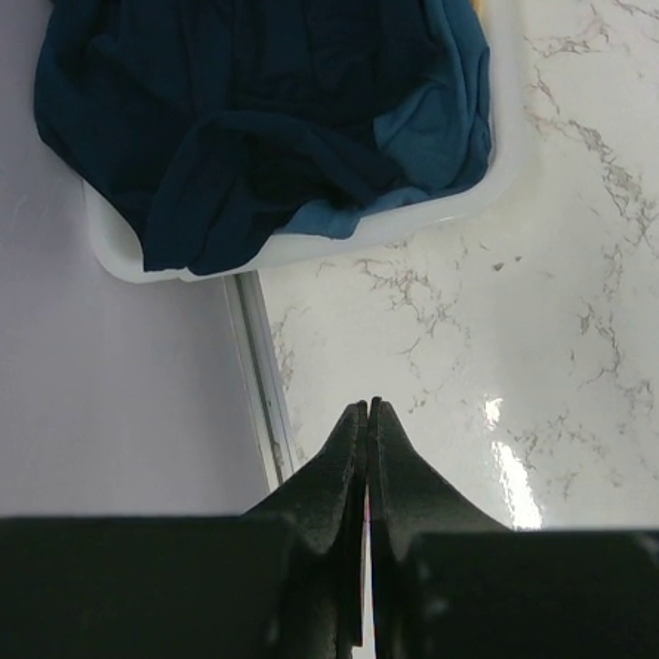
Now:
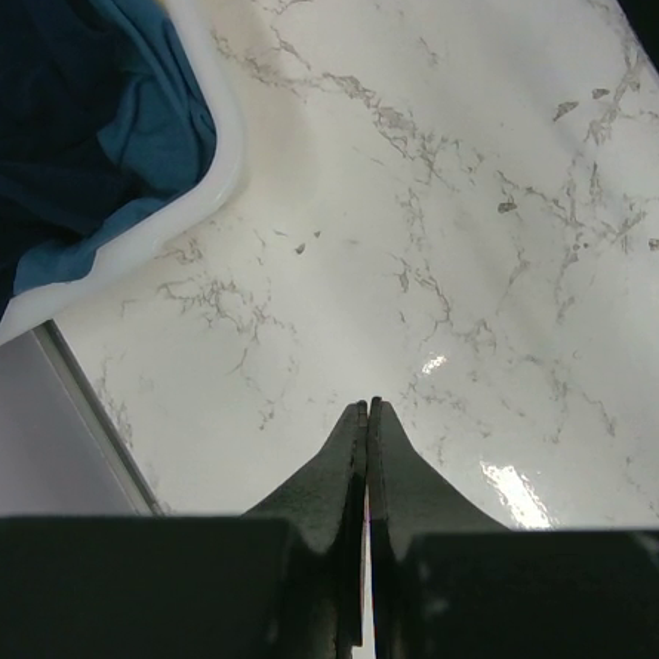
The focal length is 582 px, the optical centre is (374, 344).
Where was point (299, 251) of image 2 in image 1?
[497, 268]
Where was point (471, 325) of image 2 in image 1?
[635, 382]
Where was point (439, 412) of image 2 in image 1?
[578, 450]
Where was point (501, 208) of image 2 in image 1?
out of view
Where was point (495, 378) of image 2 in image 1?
[641, 437]
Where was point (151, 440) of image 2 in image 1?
[307, 390]
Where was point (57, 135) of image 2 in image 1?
[343, 111]
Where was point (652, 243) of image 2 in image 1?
out of view
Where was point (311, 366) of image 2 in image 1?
[474, 372]
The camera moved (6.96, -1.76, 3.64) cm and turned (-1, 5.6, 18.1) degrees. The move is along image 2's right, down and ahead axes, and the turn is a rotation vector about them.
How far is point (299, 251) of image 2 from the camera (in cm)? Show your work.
Match in image 1: (497, 268)
Lens distortion: small
Without the rotation = (497, 268) rotated by (1, -5.6, -18.1) degrees = (409, 234)
Disparity in x = 409 - 299 = 110 px
Pixels from centre = 409 - 374 = 35 px
Depth = (focal length * move right - pixels from centre * move ahead) / disparity = (582 * 6.96 - 35 * 3.64) / 110 = (4050.72 - 127.4) / 110 = 3923.32 / 110 = 35.7 cm
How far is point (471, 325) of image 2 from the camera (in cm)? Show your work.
Match in image 1: (635, 382)
Lens distortion: small
Without the rotation = (635, 382) rotated by (1, -5.6, -18.1) degrees = (568, 300)
Disparity in x = 568 - 471 = 97 px
Pixels from centre = 568 - 374 = 194 px
Depth = (focal length * move right - pixels from centre * move ahead) / disparity = (582 * 6.96 - 194 * 3.64) / 97 = (4050.72 - 706.16) / 97 = 3344.56 / 97 = 34.5 cm
